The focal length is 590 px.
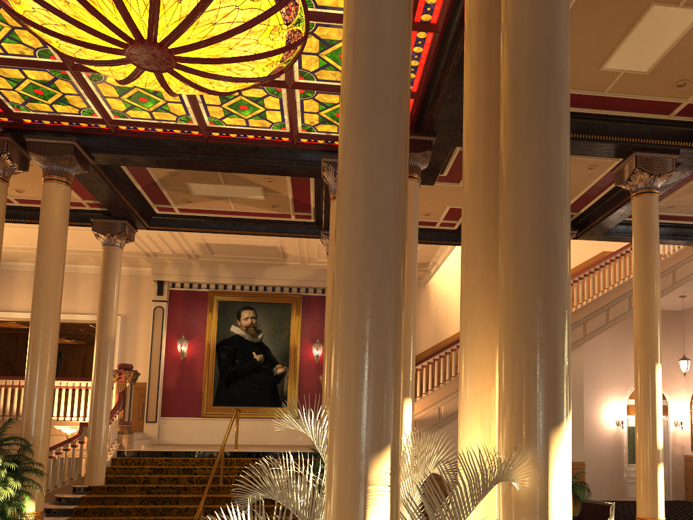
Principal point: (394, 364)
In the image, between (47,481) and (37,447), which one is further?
(47,481)

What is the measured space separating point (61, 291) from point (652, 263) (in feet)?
26.6

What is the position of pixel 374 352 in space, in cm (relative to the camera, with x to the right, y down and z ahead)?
(-8, -6, 264)

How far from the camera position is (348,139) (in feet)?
9.16

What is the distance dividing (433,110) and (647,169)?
123 inches

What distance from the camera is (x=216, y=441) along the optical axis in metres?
15.7

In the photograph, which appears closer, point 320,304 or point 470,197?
point 470,197

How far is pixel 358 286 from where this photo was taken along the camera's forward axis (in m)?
2.68

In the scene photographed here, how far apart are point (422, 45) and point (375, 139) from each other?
4355 millimetres

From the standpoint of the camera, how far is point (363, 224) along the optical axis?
270 cm

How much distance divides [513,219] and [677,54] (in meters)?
5.18

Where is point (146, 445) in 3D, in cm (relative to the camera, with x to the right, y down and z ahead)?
(-591, 195, 1418)

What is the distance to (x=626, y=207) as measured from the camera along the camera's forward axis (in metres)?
10.2

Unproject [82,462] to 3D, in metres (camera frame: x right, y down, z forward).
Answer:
(-5.69, 1.79, 10.82)

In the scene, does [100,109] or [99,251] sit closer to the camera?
[100,109]

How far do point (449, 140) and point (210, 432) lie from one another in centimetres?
1078

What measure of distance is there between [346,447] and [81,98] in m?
7.25

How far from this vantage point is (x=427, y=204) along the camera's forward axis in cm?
1096

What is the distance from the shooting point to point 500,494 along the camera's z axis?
9.20 feet

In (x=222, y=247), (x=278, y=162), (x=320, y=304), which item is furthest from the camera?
(x=320, y=304)

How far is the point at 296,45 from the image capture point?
20.0 ft

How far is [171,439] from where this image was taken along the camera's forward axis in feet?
51.2

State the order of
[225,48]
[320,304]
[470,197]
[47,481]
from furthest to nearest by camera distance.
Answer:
[320,304] > [47,481] > [225,48] > [470,197]
